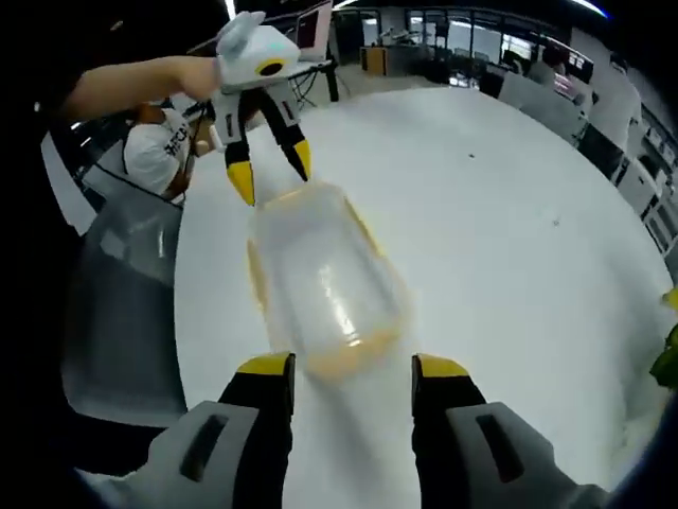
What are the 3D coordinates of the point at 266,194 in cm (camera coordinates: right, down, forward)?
(-14.0, -11.1, 36.4)

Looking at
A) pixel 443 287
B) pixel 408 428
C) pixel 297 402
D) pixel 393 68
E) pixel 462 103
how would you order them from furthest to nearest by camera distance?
1. pixel 393 68
2. pixel 462 103
3. pixel 443 287
4. pixel 297 402
5. pixel 408 428

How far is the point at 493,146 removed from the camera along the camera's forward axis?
387 mm

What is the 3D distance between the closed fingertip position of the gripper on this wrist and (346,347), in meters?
0.09

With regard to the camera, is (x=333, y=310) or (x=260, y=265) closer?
(x=333, y=310)

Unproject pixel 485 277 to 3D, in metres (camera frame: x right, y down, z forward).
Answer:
(0.163, 0.022, 0.228)

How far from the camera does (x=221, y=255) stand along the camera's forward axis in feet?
0.99

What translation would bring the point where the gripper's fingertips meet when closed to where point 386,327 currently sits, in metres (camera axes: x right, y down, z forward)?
(0.028, 0.014, 0.089)

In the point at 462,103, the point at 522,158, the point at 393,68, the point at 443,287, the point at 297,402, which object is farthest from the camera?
the point at 393,68

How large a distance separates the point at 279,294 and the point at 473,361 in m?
0.23

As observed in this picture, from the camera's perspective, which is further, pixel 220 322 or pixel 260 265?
pixel 260 265

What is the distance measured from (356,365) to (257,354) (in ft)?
0.35

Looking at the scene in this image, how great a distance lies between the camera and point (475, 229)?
0.27 metres

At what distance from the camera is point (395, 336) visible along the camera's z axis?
0.21 metres

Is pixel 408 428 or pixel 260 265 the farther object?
pixel 260 265

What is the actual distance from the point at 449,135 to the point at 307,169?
0.38m

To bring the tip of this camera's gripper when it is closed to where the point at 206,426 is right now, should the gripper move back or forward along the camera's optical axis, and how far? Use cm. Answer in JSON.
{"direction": "back", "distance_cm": 8.6}

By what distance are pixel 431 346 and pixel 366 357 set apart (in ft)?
0.21

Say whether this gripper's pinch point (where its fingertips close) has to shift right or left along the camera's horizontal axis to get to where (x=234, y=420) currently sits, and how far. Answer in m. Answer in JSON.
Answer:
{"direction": "left", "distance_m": 0.045}

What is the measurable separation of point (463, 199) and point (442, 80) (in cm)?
471.1

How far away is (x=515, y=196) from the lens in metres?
0.29

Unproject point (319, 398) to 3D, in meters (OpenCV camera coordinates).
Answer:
(-0.026, 0.134, 0.185)

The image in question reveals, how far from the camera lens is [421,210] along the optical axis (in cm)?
29.7

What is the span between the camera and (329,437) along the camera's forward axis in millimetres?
161

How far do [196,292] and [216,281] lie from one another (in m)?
0.04

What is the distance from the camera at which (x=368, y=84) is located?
3.11 meters

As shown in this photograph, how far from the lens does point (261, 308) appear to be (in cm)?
24.7
